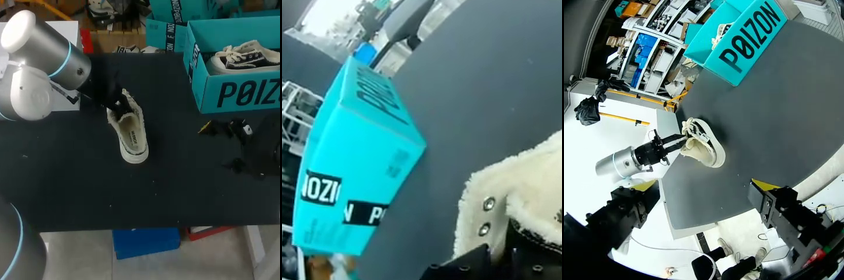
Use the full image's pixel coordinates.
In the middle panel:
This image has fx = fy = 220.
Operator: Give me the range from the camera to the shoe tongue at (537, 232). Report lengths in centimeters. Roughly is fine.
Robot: About 9 cm.
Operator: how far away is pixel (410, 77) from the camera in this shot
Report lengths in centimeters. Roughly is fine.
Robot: About 54 cm.
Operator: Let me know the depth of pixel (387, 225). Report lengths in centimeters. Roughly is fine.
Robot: About 36 cm.
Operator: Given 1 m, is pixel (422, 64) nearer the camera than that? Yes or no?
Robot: Yes.
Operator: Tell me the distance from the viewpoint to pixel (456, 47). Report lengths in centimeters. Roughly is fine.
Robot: About 44 cm.
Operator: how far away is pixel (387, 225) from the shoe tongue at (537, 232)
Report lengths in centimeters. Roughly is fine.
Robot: About 31 cm.
